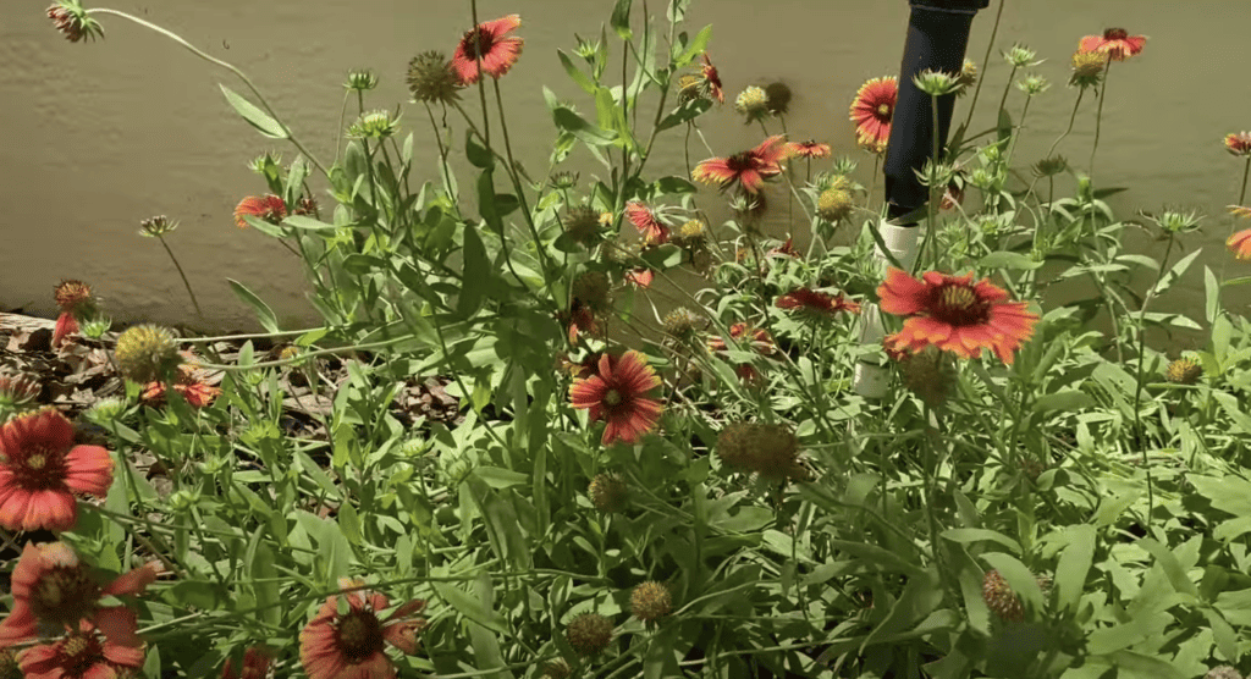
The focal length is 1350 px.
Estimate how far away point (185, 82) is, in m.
1.274
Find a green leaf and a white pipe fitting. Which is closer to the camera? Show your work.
Green leaf: pixel (1075, 567), depth ≈ 70.6 cm
White pipe fitting: pixel (872, 315), depth ≈ 98.5 cm
Comparison: 70.6 < 98.5
Answer: green leaf
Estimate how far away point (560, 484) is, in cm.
88.7
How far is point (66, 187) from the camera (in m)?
1.349
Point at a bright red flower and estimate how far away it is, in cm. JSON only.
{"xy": [954, 314], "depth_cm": 65.5}
